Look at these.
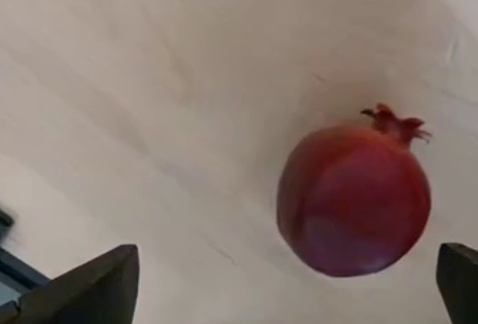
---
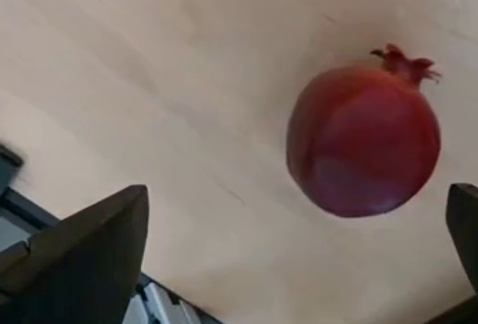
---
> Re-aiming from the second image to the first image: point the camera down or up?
up
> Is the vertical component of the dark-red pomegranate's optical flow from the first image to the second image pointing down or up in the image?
up
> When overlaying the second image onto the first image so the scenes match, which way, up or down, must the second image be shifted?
down
